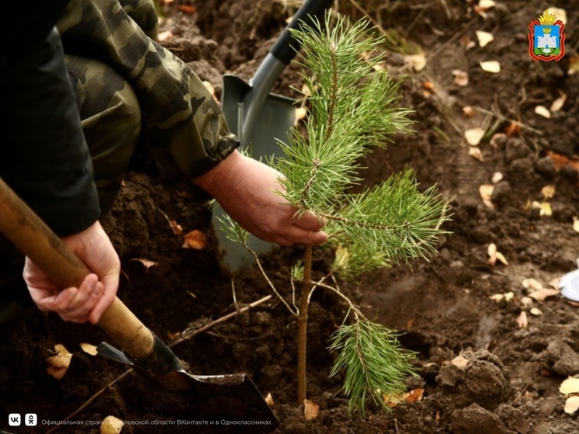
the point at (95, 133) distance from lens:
1.17 m
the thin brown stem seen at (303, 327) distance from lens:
1.29 m
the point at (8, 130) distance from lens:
1.01 m
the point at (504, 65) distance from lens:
1.87 m
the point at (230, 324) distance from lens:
1.42 m
